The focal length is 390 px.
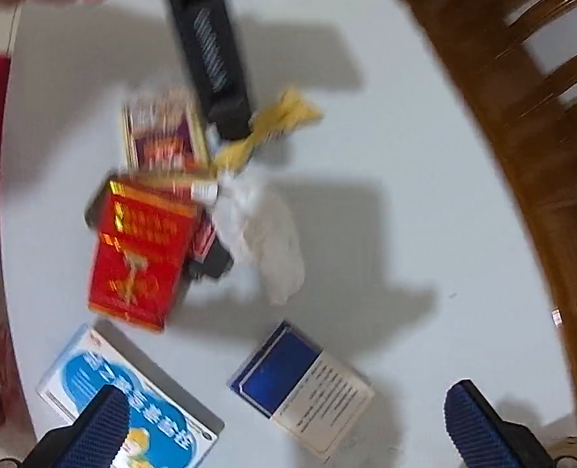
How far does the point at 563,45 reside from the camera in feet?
2.972

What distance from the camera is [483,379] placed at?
11.77 inches

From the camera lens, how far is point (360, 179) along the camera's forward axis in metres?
0.338

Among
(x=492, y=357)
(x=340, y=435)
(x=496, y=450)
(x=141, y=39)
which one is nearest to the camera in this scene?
(x=496, y=450)

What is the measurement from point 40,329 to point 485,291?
0.374 metres

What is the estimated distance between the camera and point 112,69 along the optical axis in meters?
0.321

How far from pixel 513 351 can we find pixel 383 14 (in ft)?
1.402

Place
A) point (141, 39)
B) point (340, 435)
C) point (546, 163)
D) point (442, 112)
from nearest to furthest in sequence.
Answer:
point (340, 435) → point (141, 39) → point (442, 112) → point (546, 163)

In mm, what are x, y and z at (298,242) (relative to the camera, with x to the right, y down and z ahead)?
(8, 6, 299)

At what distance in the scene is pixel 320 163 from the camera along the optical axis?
0.333 meters

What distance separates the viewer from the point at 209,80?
134 mm

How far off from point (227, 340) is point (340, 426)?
0.097m

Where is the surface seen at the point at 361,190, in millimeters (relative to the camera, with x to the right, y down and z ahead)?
(63, -38, 334)

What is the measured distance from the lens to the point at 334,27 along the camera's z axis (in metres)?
0.409

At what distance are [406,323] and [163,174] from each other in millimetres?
215

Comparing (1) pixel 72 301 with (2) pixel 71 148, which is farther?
(2) pixel 71 148

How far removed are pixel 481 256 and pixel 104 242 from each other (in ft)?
1.051

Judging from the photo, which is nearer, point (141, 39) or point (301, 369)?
point (301, 369)

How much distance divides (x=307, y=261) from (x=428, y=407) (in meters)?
0.153

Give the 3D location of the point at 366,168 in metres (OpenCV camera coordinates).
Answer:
(0.069, -0.060, 0.344)

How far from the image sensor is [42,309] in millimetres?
238

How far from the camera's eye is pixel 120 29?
34.1 cm

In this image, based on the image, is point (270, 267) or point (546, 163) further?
point (546, 163)
